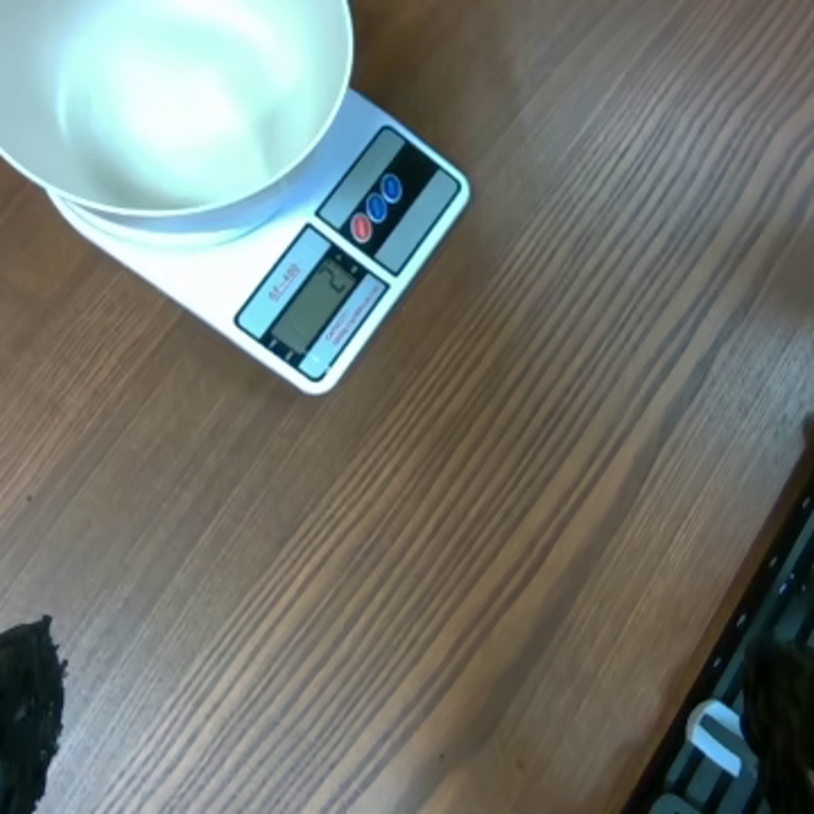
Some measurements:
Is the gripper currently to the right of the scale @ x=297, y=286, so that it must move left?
Yep
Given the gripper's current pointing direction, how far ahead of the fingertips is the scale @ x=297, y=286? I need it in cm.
Around 30.4 cm forward.
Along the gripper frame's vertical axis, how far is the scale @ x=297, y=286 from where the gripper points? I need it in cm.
Move the gripper 3.9 cm down.
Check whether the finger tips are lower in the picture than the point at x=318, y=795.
Nope.
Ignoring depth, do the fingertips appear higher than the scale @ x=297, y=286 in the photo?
Nope.
